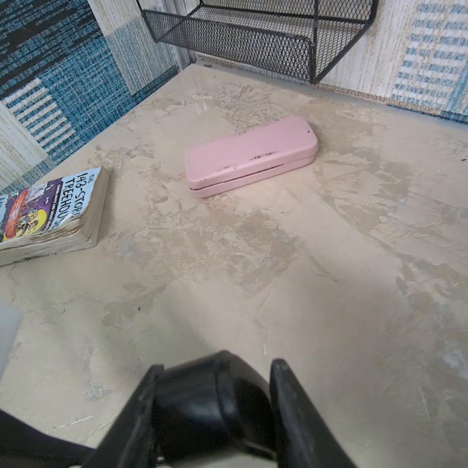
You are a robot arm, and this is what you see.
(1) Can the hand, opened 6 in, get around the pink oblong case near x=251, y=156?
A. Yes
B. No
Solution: A. Yes
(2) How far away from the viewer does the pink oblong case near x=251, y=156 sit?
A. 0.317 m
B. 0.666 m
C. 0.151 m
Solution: A. 0.317 m
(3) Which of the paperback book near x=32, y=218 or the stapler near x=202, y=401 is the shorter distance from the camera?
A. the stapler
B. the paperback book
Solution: A. the stapler
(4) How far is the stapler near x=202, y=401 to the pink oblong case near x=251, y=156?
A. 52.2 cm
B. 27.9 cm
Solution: B. 27.9 cm
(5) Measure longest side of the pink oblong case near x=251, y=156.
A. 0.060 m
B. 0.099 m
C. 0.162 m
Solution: C. 0.162 m
